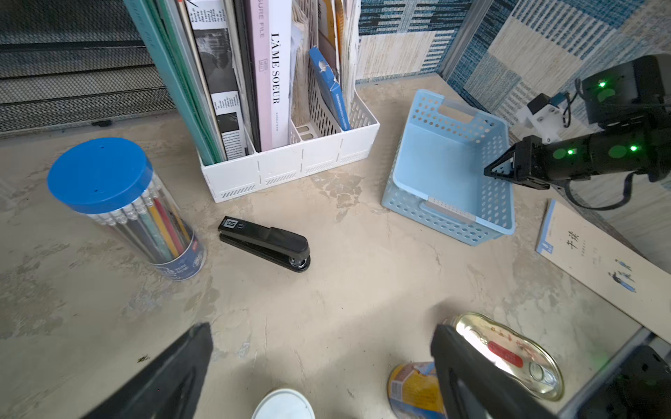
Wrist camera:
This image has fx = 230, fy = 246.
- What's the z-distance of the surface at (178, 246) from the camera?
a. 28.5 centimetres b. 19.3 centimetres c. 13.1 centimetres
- a
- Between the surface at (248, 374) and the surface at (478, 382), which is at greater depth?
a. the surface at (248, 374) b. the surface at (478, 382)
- a
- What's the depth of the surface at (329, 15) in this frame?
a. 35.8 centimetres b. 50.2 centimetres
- a
